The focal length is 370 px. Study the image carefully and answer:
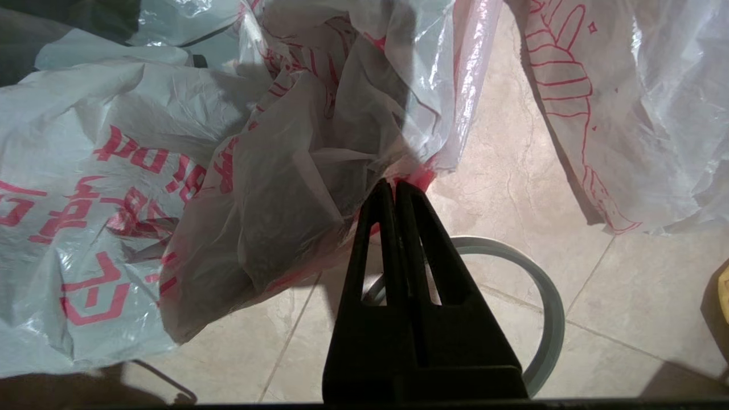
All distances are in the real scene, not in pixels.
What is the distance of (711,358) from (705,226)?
0.996 ft

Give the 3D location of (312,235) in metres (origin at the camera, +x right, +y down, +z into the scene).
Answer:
(-0.017, 0.009, 0.120)

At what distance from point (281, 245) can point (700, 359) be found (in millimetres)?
647

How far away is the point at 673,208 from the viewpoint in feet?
1.023

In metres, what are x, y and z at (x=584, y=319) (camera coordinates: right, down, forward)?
(0.274, 0.140, 0.459)

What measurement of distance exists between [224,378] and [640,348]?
52.9 centimetres

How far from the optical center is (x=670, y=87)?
23.7 cm

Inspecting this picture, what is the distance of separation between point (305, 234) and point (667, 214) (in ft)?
1.154

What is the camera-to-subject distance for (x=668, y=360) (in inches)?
19.50

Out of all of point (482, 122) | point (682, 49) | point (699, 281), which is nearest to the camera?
point (682, 49)

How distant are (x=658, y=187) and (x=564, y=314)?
0.217 metres

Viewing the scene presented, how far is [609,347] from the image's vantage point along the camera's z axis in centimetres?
47.7

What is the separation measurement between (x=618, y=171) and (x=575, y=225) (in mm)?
118

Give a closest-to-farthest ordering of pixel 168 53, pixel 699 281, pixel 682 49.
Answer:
pixel 682 49 < pixel 168 53 < pixel 699 281

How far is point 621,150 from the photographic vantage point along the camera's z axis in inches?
11.93

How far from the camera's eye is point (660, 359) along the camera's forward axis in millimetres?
493

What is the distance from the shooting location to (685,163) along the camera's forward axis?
269 millimetres

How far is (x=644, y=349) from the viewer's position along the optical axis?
0.484m

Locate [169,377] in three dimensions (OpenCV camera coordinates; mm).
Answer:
(-222, 193, 416)

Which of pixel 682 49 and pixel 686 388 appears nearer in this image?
pixel 682 49

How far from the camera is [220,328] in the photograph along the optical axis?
409mm

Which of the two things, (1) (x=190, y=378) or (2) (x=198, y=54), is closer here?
(2) (x=198, y=54)
